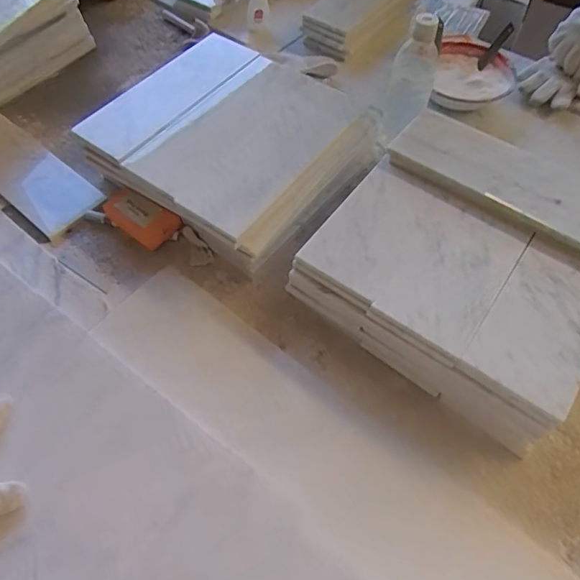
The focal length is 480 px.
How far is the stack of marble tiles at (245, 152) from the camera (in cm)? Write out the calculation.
Opposite edges: (74, 128), (380, 150)
Physical size ≈ 44.7 cm
Size in the image = sqrt((380 - 74)^2 + (150 - 128)^2) = 307 px
Distance = focal length * physical size / size in the image = 480 * 44.7 / 307 = 69.9 cm
